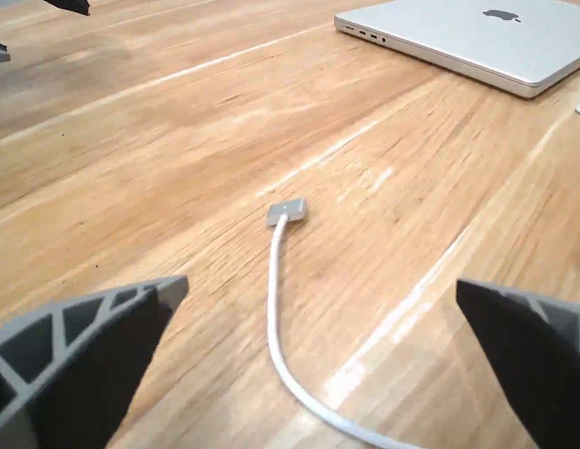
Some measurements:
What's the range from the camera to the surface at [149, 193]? 22.1 cm
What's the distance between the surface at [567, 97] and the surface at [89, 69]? 40.7 cm
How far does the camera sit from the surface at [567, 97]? 28.9 cm
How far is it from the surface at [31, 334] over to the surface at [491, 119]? 28.3 cm
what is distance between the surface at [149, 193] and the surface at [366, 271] 12.2 cm
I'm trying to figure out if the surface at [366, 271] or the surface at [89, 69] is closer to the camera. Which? the surface at [366, 271]
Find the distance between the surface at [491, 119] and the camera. 26.8 cm
